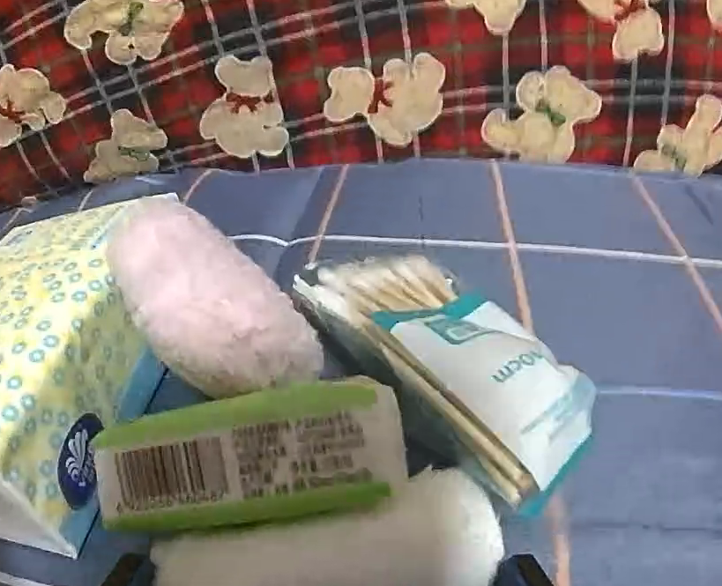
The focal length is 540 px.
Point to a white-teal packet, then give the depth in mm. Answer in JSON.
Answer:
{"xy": [504, 376], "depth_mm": 119}

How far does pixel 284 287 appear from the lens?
0.760 feet

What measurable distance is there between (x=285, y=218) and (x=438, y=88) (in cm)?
12.7

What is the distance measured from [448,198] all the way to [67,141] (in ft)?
0.847

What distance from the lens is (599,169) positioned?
31.7cm

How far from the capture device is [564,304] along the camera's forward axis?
210 millimetres

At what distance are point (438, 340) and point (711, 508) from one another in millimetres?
98

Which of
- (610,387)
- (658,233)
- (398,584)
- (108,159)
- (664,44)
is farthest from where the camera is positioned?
(108,159)

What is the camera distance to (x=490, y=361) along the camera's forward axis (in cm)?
12.3

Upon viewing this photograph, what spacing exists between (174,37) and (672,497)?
0.334 meters

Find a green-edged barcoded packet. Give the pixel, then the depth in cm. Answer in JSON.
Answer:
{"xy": [249, 464], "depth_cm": 10.3}

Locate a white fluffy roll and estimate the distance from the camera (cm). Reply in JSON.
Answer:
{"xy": [328, 579], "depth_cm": 9.9}

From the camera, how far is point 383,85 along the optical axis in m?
0.318

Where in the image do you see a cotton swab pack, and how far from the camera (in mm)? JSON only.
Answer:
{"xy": [407, 315], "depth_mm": 147}

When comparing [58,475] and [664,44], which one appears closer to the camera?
[58,475]

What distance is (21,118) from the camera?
1.037ft

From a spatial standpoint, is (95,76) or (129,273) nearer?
(129,273)

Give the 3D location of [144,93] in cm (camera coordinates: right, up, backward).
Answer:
(-13.4, 13.5, -31.5)

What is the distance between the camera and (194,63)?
11.95 inches

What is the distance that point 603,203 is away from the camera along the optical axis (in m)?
0.281

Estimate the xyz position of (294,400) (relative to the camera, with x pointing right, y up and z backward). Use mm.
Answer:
(-13, -21, -107)
